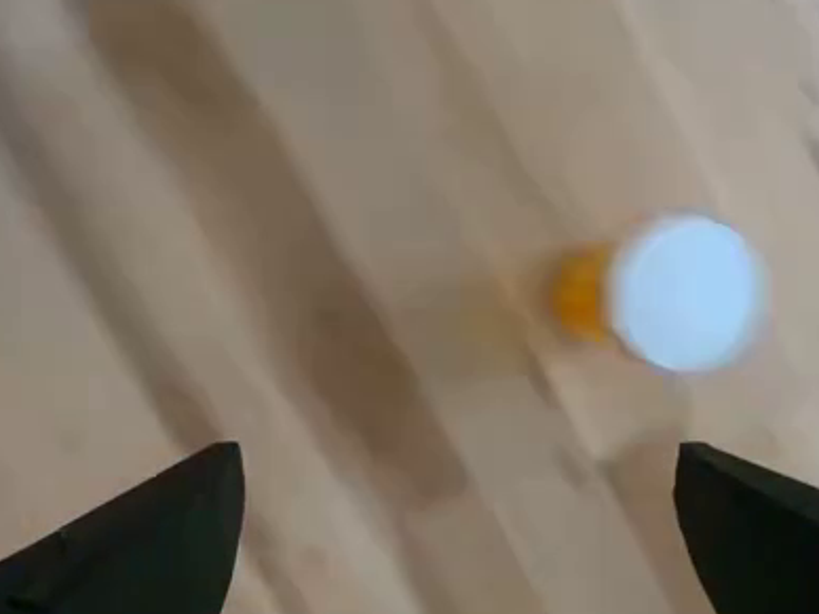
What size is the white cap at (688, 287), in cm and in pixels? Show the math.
Actual size ≈ 4.4 cm
Edges: (652, 361), (720, 225)
Size in pixels = sqrt((720 - 652)^2 + (361 - 225)^2) = 152 px
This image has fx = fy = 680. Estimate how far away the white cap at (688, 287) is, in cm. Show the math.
Distance = focal length * actual size / size in pixels = 680 * 4.4 / 152 = 19.7 cm
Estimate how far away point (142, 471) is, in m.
0.246
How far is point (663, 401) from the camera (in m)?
0.269
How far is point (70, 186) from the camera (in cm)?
23.6
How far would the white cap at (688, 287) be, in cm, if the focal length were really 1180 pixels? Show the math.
Distance = focal length * actual size / size in pixels = 1180 * 4.4 / 152 = 34.2 cm
